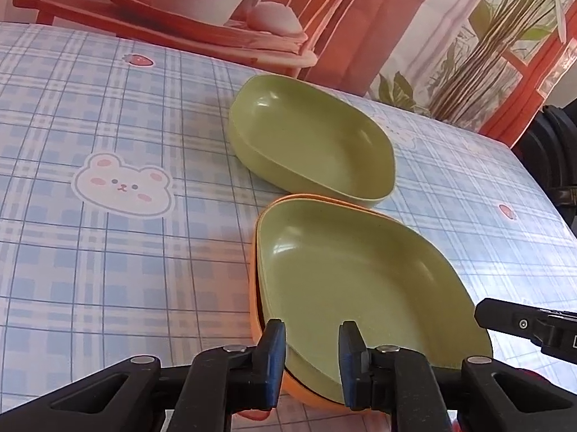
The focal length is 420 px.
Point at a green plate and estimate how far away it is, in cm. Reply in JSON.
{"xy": [300, 138], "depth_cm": 36.6}
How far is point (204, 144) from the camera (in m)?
0.31
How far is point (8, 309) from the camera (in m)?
0.17
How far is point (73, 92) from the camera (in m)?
0.29
